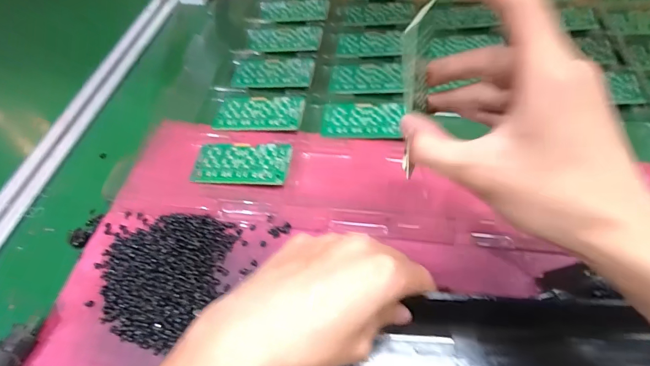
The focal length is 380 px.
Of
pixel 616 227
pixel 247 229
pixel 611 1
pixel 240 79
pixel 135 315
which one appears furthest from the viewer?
pixel 611 1

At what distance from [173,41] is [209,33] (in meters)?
0.051

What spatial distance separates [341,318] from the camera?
0.187m

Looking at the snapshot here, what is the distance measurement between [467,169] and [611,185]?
6.0cm

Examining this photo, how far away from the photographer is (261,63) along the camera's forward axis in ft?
1.506

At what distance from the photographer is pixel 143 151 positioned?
0.377m

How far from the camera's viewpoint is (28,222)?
0.353 m

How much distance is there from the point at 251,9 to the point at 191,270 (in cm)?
39.2

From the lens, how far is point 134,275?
11.73 inches

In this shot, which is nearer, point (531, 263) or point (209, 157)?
point (531, 263)

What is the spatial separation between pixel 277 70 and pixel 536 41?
1.063 ft

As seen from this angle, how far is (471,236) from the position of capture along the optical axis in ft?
1.029

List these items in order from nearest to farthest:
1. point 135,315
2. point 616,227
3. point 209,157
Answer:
point 616,227
point 135,315
point 209,157

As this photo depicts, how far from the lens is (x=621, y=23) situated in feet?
1.574

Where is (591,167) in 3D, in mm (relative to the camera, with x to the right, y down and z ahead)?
(117, -7, 166)

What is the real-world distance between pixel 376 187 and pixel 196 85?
24.5cm

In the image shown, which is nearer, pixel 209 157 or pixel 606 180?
pixel 606 180

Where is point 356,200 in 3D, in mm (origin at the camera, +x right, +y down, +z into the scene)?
(29, 16, 343)

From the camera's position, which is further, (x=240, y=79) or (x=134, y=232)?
(x=240, y=79)

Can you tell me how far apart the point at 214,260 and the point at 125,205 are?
0.109m

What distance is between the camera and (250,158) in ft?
1.202

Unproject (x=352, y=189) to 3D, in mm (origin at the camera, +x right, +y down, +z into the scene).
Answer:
(26, 6, 348)

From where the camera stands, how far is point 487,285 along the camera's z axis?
0.294 metres
